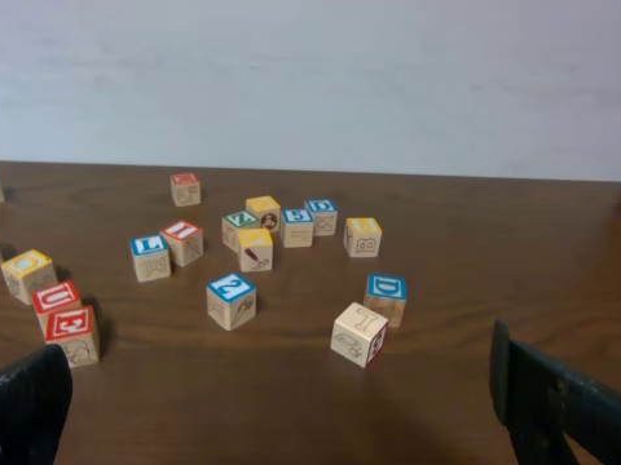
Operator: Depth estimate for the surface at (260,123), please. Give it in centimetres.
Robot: Looks like 58.6 cm.
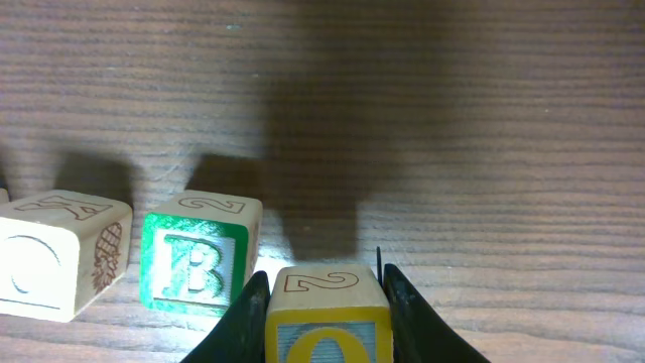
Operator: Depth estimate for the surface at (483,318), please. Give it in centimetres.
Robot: Looks like 13.5 cm.
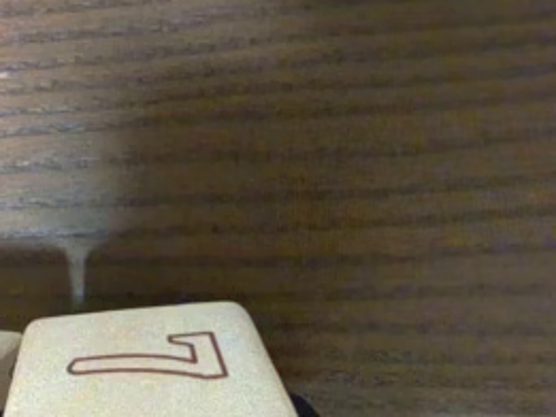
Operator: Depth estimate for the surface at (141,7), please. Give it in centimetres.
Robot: Looks like 10.0 cm.
